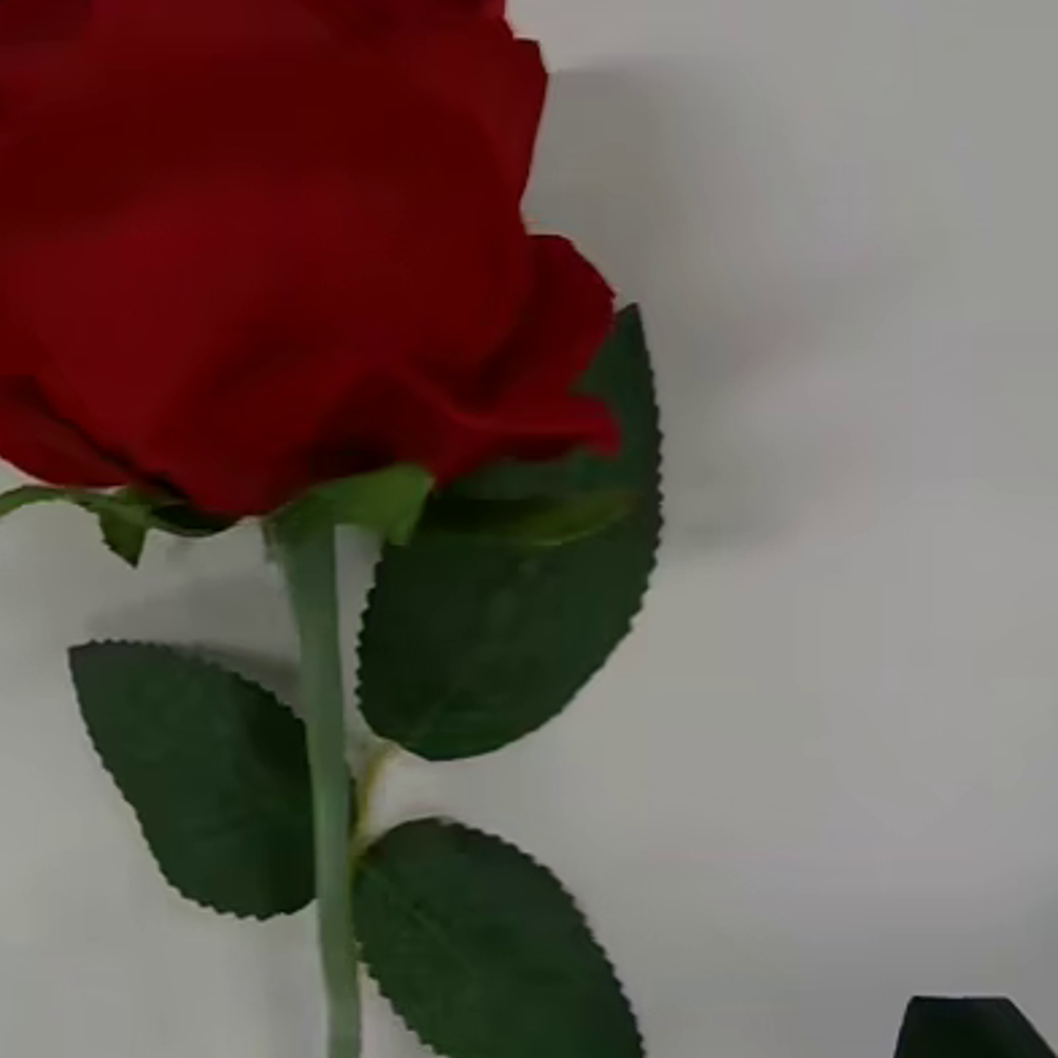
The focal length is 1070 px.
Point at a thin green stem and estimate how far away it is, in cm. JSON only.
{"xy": [309, 554], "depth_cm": 13.9}
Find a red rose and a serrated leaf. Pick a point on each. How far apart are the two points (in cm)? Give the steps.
Red rose: pixel (236, 209), depth: about 10.0 cm
Serrated leaf: pixel (479, 951), depth: about 16.7 cm
Offset across the image: about 10.2 cm
Depth offset = 16.7 - 10.0 = 6.7 cm
Straight-line distance = sqrt(offset across the image^2 + depth offset^2) = sqrt(10.2^2 + 6.7^2) = 12.2 cm
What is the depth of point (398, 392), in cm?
10.5
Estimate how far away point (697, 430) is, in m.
0.159
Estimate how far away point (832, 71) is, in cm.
15.1
